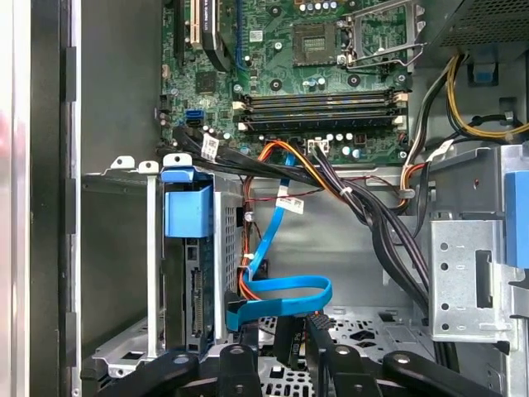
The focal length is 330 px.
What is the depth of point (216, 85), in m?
0.33
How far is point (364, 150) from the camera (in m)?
0.31
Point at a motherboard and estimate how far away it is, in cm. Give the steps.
Position in the image: (307, 74)
Opposite edges: (162, 82), (408, 82)
Span in pixels = 408 - 162 = 246 px
Physical span ~ 24.4 cm
Depth = focal length * physical span / span in pixels = 330 * 24.4 / 246 = 32.7 cm
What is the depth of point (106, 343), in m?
0.22
